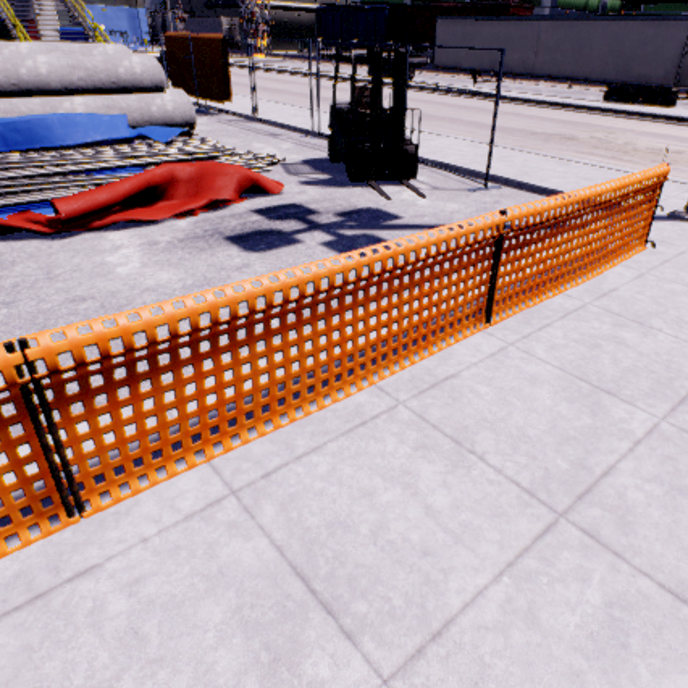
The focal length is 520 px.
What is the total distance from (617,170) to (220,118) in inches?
465

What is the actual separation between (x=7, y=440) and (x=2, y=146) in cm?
956

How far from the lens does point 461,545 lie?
2.58 metres

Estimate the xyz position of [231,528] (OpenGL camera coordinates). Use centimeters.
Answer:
(-55, -93, -271)

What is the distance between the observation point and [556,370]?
12.7 feet

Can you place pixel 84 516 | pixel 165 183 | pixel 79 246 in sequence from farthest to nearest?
pixel 165 183 → pixel 79 246 → pixel 84 516

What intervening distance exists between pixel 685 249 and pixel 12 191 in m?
9.13

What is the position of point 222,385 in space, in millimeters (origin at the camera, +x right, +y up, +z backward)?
(-679, -226, -3015)

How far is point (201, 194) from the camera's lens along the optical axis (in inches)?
312

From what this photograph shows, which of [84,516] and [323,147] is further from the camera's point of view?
[323,147]

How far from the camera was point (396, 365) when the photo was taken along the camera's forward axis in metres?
3.96

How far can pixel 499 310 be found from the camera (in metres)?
4.55

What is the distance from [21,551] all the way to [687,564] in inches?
126

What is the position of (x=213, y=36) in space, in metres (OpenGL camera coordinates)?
(-3.97, 9.54, -15.94)

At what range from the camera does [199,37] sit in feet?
54.3

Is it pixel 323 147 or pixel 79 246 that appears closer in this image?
pixel 79 246

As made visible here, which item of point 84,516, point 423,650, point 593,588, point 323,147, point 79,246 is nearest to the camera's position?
point 423,650

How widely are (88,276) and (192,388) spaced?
2811mm

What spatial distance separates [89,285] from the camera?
18.3 feet

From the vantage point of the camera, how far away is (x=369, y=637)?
222 centimetres

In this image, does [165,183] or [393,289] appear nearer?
[393,289]

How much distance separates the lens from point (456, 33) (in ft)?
97.2

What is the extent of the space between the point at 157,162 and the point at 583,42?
2379cm
